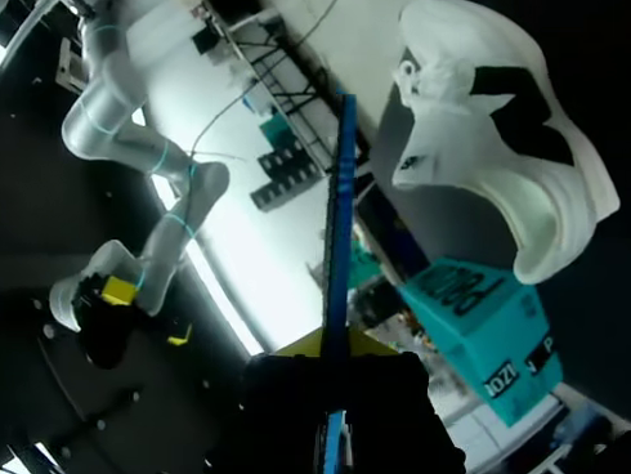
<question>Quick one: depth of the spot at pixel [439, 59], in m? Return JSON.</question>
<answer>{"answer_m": 0.18}</answer>
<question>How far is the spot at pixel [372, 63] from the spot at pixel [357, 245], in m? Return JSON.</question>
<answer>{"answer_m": 1.80}</answer>
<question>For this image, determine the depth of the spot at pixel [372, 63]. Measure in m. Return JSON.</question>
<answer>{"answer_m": 1.82}</answer>
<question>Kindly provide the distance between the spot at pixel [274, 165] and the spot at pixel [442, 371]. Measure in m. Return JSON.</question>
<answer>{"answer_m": 3.19}</answer>
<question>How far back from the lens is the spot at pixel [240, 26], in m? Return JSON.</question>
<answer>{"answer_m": 2.84}</answer>
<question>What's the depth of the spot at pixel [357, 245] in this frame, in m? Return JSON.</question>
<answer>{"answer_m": 2.86}</answer>
